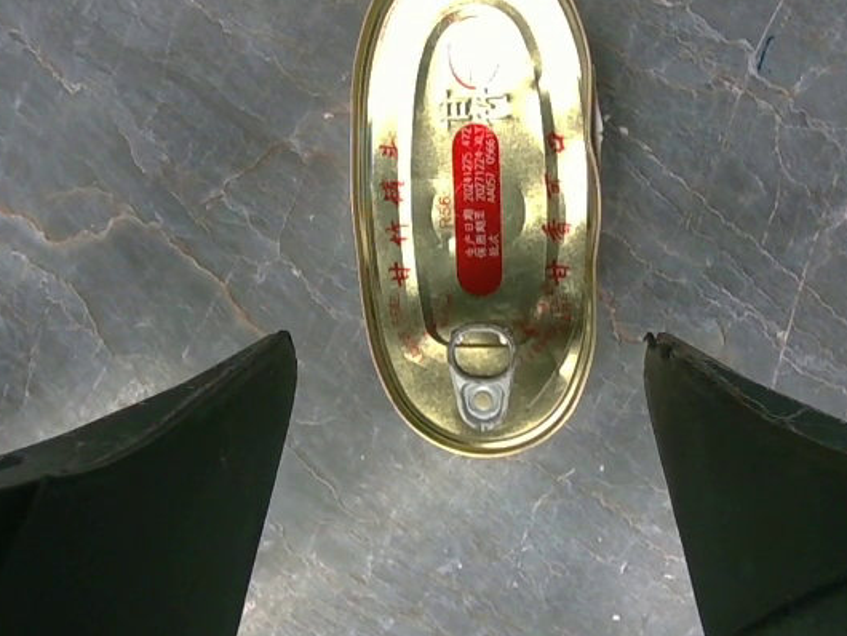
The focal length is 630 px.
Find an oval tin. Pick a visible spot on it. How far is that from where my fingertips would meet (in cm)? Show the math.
Where the fingertips would meet: at (466, 353), depth ≈ 14.9 cm
Oval tin: at (472, 168), depth ≈ 18.1 cm
Ahead = object depth - fingertip depth = 18.1 - 14.9 = 3.2 cm
Right of the fingertips ≈ 0.1 cm
Down from the fingertips ≈ -5.0 cm
Total distance = √(ahead² + right² + down²) = √(3.2² + 0.1² + (-5.0)²) = 5.9 cm
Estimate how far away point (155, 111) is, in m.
0.233
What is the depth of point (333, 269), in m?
0.234
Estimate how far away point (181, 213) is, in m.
0.238
